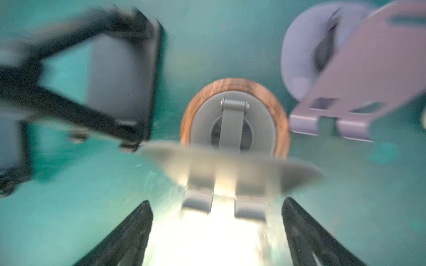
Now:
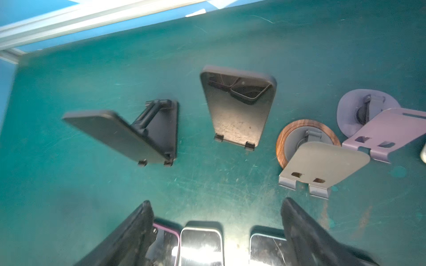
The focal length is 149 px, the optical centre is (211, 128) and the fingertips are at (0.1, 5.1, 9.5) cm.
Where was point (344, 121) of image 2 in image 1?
[293, 72]
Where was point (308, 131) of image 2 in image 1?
[222, 102]
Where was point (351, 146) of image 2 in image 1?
[305, 118]
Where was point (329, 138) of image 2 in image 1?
[266, 108]
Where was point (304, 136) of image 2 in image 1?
[220, 110]
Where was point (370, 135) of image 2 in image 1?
[337, 92]
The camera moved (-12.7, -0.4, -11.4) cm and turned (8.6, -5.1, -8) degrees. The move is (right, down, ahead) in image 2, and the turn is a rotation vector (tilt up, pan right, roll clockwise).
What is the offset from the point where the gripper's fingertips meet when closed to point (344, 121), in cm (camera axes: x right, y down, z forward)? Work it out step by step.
In image 1: (293, 72)
Lens distortion: small
Without the rotation = (293, 72) rotated by (-8.6, 5.1, 8) degrees = (313, 107)
Shift in x = 313 - 344 = -31 px
Pixels from centre = 313 - 211 = 102 px
Depth = (focal length × move right - pixels from centre × move ahead) / shift = (149 × (-12.7) - 102 × (-11.4)) / (-31) = (-1892.3 - (-1162.8)) / (-31) = -729.5 / (-31) = 23.5 cm
Right of the camera = (x - centre x) × depth / focal length = (344 - 211) × 23.5 / 149 = 21.0 cm
Down from the camera = (y - centre y) × depth / focal length = (121 - 128) × 23.5 / 149 = -1.1 cm
Offset = (right, down, depth) - fingertips = (21.0, -1.1, 23.5) - (0.1, 5.1, 9.5) = (20.9, -6.2, 14.0) cm
Is that point where the fingertips would close? no
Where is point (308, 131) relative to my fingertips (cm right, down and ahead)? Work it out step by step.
In image 1: (222, 102)
Lens distortion: small
Without the rotation = (222, 102) rotated by (-8.6, 5.1, 8) degrees = (237, 127)
Shift in x = 237 - 308 = -71 px
Pixels from centre = 237 - 211 = 26 px
Depth = (focal length × move right - pixels from centre × move ahead) / shift = (149 × (-12.7) - 26 × (-11.4)) / (-71) = (-1892.3 - (-296.4)) / (-71) = -1595.9 / (-71) = 22.5 cm
Right of the camera = (x - centre x) × depth / focal length = (308 - 211) × 22.5 / 149 = 14.6 cm
Down from the camera = (y - centre y) × depth / focal length = (131 - 128) × 22.5 / 149 = 0.5 cm
Offset = (right, down, depth) - fingertips = (14.6, 0.5, 22.5) - (0.1, 5.1, 9.5) = (14.5, -4.6, 13.0) cm
Is that point where the fingertips would close? no
